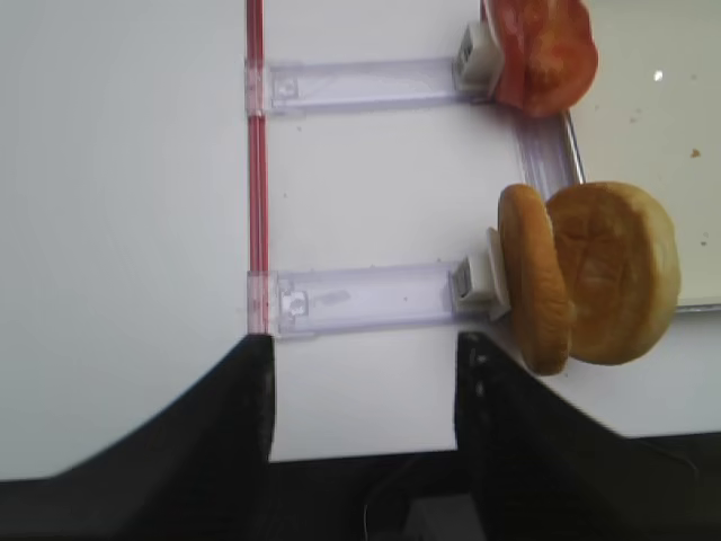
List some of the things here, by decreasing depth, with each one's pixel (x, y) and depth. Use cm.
clear plastic rail: [277, 88]; 35.2 cm
beige tray: [650, 117]; 34.8 cm
red strip: [257, 147]; 33.8 cm
white plastic block: [479, 61]; 32.2 cm
red tomato slice: [551, 54]; 31.4 cm
clear plastic rail: [300, 303]; 30.7 cm

